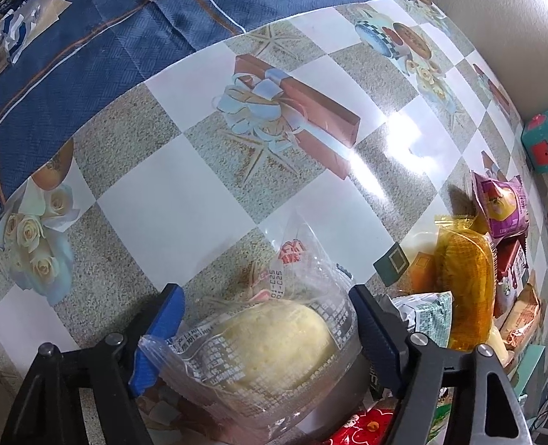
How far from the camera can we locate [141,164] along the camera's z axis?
0.405 feet

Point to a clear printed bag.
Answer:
[278, 334]

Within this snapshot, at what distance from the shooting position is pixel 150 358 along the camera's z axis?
0.070 m

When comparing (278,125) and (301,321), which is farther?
(278,125)

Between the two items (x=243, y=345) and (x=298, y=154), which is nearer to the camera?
(x=243, y=345)

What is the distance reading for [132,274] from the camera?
0.379ft

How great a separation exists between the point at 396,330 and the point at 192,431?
0.126 metres

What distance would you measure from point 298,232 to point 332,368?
7.3 cm

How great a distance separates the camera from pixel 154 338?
0.241 ft

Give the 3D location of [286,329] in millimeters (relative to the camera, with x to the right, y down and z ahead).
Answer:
(5, 38, 86)

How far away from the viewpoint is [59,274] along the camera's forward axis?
104 mm

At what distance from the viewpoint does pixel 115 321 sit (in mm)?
109

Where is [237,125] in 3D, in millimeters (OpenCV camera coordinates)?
(-20, -55, 138)

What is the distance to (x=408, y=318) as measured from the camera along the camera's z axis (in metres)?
0.116

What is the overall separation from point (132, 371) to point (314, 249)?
105 mm

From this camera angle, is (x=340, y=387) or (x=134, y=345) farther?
(x=340, y=387)

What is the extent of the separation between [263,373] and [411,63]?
0.267 m

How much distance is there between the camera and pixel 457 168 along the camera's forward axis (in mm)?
176
